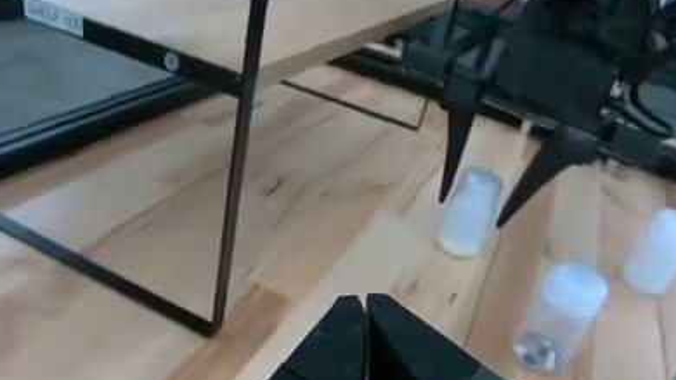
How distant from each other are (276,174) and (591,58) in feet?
0.844

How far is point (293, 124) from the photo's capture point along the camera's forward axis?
588 mm

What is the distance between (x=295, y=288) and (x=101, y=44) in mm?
182

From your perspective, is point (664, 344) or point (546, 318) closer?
point (546, 318)

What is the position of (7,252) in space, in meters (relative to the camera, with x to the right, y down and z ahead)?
(-0.198, 0.037, 0.324)

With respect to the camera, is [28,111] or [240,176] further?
[28,111]

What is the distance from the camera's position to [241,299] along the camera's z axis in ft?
1.098

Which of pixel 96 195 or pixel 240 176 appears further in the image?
pixel 96 195

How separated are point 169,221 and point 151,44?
170 millimetres

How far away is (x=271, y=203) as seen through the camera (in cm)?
43.8

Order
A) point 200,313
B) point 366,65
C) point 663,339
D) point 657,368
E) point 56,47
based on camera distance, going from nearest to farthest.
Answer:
point 200,313, point 657,368, point 663,339, point 366,65, point 56,47

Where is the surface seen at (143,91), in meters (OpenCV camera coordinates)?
(-0.189, -0.095, 0.540)

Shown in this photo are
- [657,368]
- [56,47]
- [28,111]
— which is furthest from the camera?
[56,47]

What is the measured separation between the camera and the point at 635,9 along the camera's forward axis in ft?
1.140

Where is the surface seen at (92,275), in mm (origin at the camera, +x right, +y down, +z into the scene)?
(-146, 50, 324)

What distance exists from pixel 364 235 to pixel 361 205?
0.043m

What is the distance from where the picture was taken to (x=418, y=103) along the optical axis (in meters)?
0.731

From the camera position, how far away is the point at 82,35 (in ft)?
0.848

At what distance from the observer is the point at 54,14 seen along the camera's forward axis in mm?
262

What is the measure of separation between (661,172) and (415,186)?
0.353 m

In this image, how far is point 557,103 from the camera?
346 mm

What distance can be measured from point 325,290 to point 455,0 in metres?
0.347

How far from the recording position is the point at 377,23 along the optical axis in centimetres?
38.0
